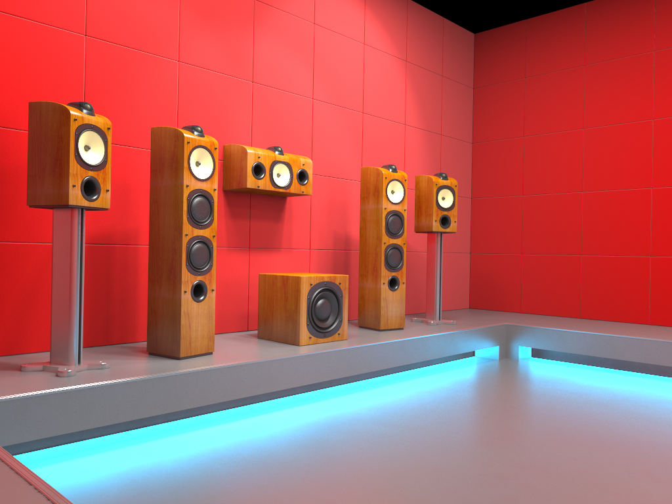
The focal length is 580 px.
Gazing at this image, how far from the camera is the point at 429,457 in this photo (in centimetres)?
211

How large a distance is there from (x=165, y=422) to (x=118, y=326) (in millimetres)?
685

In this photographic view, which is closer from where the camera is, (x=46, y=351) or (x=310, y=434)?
(x=310, y=434)

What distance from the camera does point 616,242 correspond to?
441 cm

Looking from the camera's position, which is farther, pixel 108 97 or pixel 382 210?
pixel 382 210

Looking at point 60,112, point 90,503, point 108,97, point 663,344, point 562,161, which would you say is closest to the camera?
point 90,503

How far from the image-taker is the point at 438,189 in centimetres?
400

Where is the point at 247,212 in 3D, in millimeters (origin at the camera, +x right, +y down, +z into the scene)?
(-529, -238, 3491)

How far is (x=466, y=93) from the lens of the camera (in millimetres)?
5219

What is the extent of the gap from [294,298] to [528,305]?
104 inches

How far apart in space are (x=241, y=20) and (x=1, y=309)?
81.3 inches

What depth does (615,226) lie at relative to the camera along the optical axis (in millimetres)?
4418

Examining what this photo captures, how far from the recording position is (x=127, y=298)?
2957 mm

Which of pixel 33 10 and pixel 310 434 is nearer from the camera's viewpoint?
pixel 310 434

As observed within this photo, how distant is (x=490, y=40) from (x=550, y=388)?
3281mm

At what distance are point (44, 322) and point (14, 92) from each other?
104 cm

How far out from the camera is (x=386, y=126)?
4.41m

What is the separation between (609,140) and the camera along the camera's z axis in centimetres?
446

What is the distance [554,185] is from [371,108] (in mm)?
1670

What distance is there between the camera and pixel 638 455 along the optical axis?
7.12ft

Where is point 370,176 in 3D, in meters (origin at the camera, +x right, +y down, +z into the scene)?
(0.22, -0.48, 3.70)

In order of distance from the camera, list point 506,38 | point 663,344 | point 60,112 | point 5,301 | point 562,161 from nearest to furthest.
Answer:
point 60,112
point 5,301
point 663,344
point 562,161
point 506,38

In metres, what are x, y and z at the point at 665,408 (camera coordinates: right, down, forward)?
(1.62, 0.77, 2.85)
